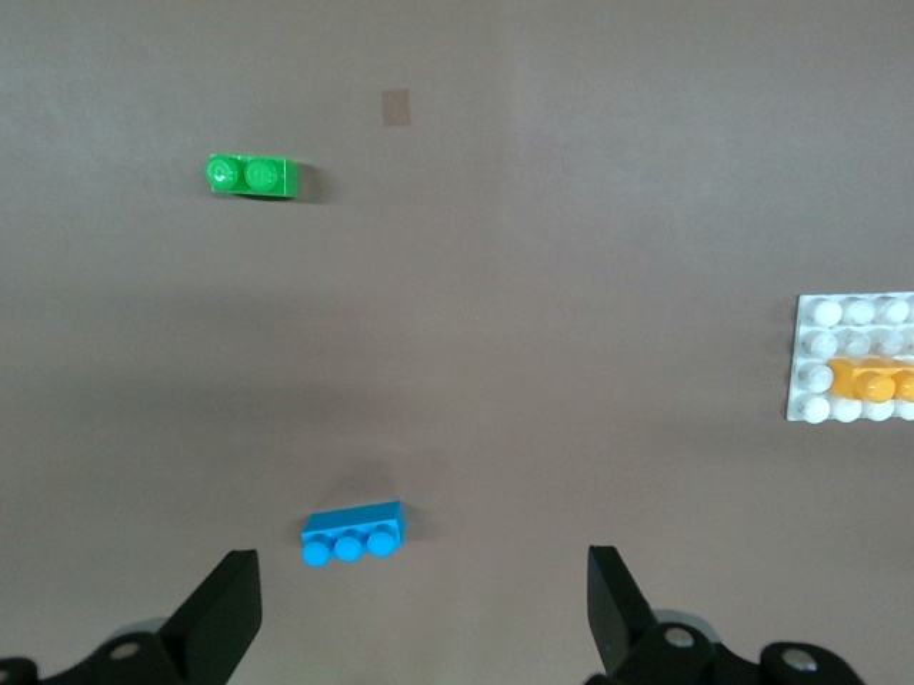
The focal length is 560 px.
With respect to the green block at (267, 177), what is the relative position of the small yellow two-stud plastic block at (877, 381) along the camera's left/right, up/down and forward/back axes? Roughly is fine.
Right by 526 mm, down by 168 mm, forward by 42 mm.
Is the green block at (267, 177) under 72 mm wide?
Yep.
